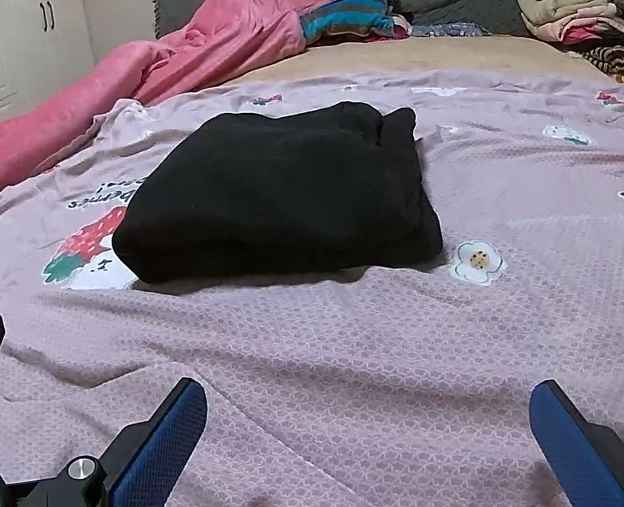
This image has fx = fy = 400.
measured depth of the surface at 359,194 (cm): 22.0
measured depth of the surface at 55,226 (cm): 39.6
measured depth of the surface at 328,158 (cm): 23.9
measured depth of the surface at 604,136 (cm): 37.4
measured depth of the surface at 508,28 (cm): 160.7
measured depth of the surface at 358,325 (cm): 18.6
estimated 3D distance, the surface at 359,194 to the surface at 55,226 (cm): 37.1
